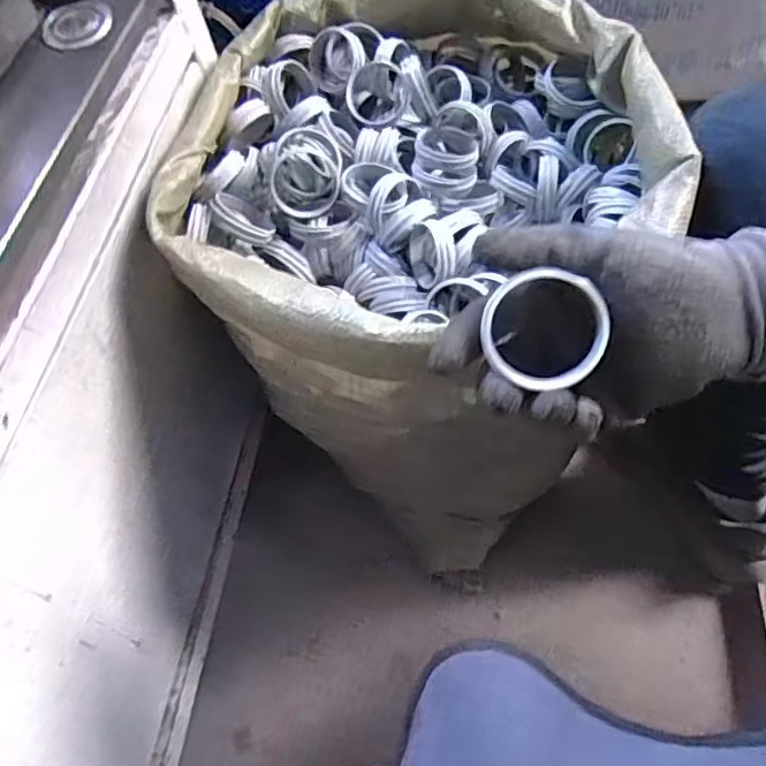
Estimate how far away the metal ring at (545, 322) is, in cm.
32.4
